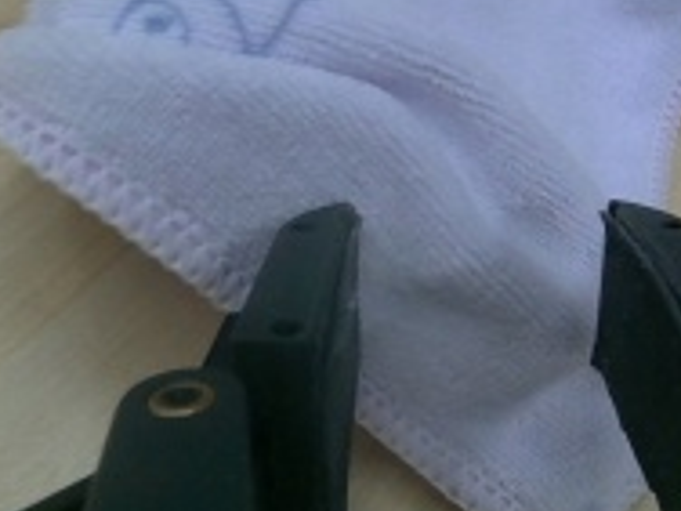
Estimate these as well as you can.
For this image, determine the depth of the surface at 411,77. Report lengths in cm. About 11.7 centimeters.
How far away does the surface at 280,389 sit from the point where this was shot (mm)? About 73 millimeters.
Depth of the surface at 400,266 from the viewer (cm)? About 10.3 centimeters.
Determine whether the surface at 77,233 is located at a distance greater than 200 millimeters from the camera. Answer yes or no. No.
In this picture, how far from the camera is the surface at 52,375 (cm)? About 12.1 centimeters.
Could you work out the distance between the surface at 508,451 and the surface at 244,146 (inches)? About 2.1 inches.
